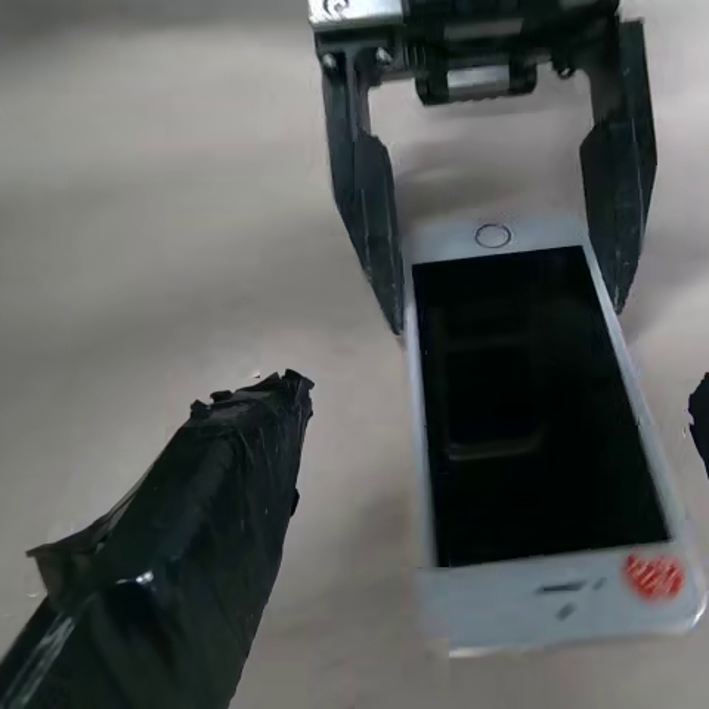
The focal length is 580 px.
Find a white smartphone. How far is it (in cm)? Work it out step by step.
Pixel: (539, 355)
Edges: (415, 443), (650, 418)
Apparent size = sqrt((650 - 415)^2 + (443 - 418)^2) = 236 px
Real size ≈ 5.5 cm
Distance = focal length * real size / apparent size = 580 * 5.5 / 236 = 13.5 cm
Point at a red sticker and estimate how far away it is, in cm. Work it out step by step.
Pixel: (658, 579)
Edges: (626, 576), (682, 579)
Apparent size = sqrt((682 - 626)^2 + (579 - 576)^2) = 56 px
Real size ≈ 1.0 cm
Distance = focal length * real size / apparent size = 580 * 1.0 / 56 = 10.4 cm
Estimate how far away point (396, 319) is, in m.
0.154
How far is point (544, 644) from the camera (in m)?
0.103
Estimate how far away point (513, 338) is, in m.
0.150
